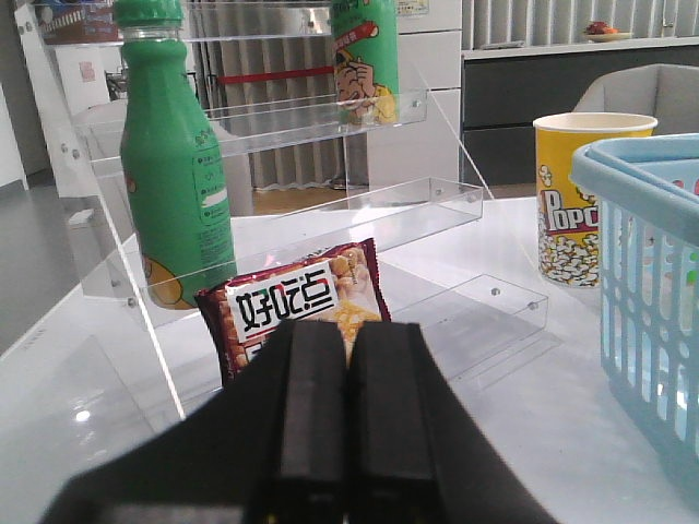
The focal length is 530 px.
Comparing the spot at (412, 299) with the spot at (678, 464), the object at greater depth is the spot at (412, 299).
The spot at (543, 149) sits 57 cm from the camera.
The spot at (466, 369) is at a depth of 46 cm.
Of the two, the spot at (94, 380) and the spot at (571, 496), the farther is the spot at (94, 380).
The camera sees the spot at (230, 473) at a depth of 7 cm.
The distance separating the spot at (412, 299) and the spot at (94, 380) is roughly 33 cm.
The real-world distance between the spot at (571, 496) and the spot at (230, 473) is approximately 33 cm.
